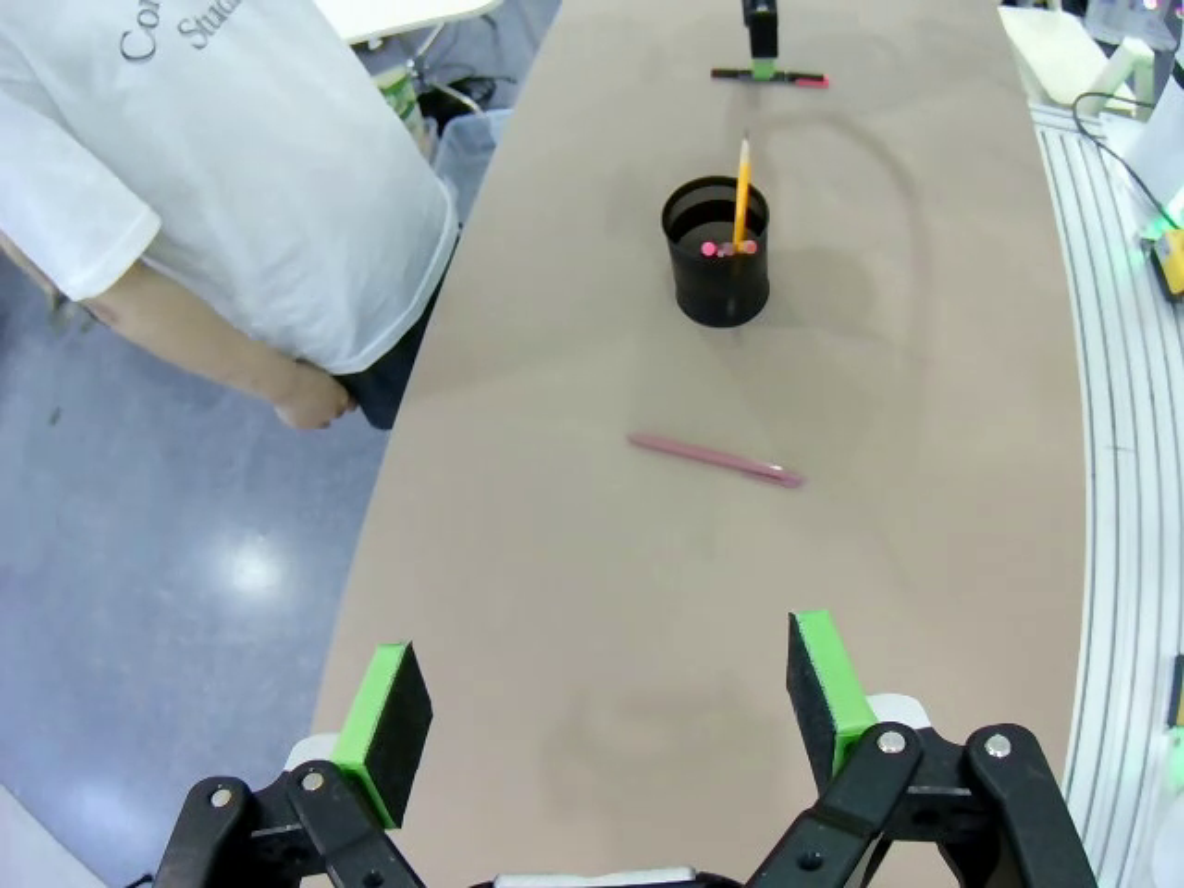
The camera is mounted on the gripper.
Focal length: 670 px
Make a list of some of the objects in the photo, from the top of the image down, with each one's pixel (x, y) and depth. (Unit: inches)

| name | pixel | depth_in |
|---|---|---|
| white plastic chair | [1059, 60] | 32.5 |
| plastic storage bin | [468, 143] | 76.7 |
| black pen holder | [698, 219] | 20.7 |
| pink pen | [777, 474] | 19.8 |

